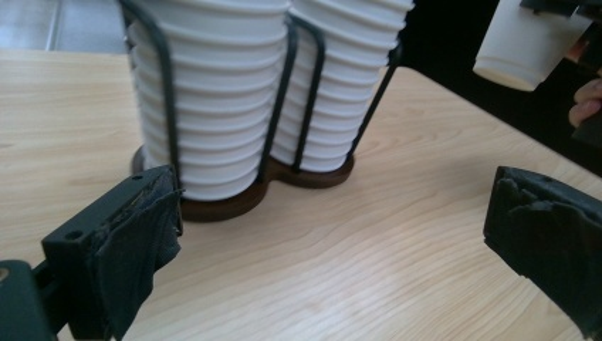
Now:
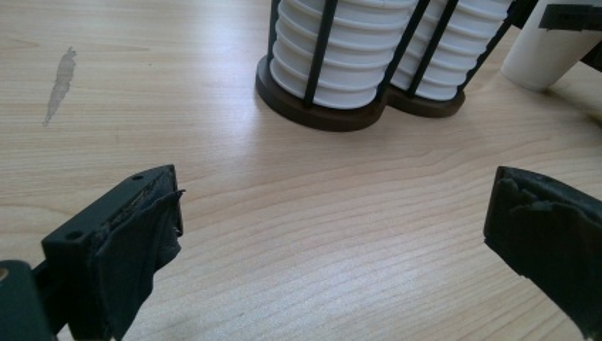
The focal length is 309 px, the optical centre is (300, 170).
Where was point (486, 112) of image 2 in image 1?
[377, 174]
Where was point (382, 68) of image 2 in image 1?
[254, 156]
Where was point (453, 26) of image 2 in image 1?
[320, 110]
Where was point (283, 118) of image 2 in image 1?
hidden
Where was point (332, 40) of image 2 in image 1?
[186, 144]
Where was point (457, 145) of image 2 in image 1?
[342, 217]
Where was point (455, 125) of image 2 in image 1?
[343, 194]
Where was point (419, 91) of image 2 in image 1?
[304, 165]
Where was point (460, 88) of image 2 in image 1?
[350, 154]
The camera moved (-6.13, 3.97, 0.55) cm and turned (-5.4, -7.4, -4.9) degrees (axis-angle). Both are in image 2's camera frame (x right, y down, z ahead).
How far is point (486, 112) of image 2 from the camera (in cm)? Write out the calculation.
Match in image 1: (377, 174)
Lens distortion: small
With the camera's turn undone = (377, 174) rotated by (5.4, 7.4, 4.9) degrees = (422, 153)
Disparity in x = 422 − 486 = -64 px
Pixels from centre = 422 − 300 = 122 px
Depth = (focal length × move right − pixels from centre × move ahead) / disparity = (309 × (-6.13) − 122 × 0.55) / (-64) = (-1894.17 − 67.1) / (-64) = -1961.27 / (-64) = 30.6 cm
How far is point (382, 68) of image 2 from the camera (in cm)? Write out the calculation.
Match in image 1: (254, 156)
Lens distortion: small
With the camera's turn undone = (254, 156) rotated by (5.4, 7.4, 4.9) degrees = (297, 125)
Disparity in x = 297 − 382 = -85 px
Pixels from centre = 297 − 300 = -3 px
Depth = (focal length × move right − pixels from centre × move ahead) / disparity = (309 × (-6.13) − (-3) × 0.55) / (-85) = (-1894.17 − (-1.65)) / (-85) = -1892.52 / (-85) = 22.3 cm
